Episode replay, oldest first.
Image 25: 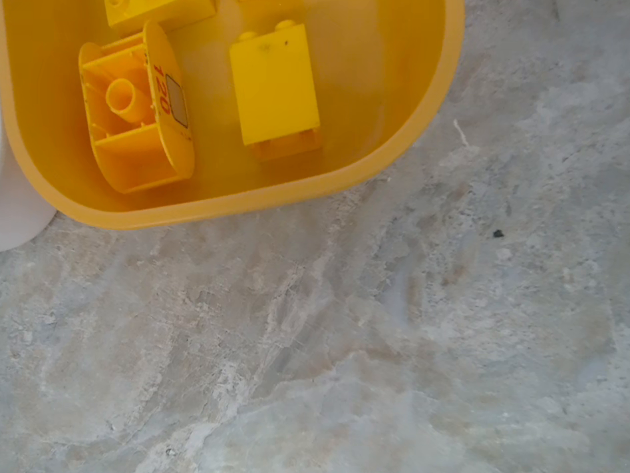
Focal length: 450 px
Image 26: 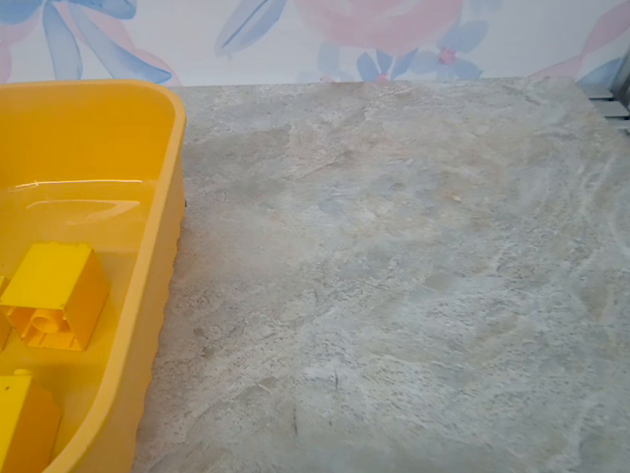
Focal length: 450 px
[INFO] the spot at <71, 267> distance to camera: 201 mm.
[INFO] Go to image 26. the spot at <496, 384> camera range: 210 mm.
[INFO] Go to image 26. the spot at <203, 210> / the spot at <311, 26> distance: 214 mm.
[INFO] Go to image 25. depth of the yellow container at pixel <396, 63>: 211 mm.
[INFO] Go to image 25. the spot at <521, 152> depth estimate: 212 mm.
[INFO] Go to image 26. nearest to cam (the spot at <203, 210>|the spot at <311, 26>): The spot at <203, 210>.
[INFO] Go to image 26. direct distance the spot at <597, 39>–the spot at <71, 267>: 455 mm.
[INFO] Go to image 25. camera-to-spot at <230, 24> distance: 224 mm.
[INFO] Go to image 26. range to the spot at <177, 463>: 172 mm.
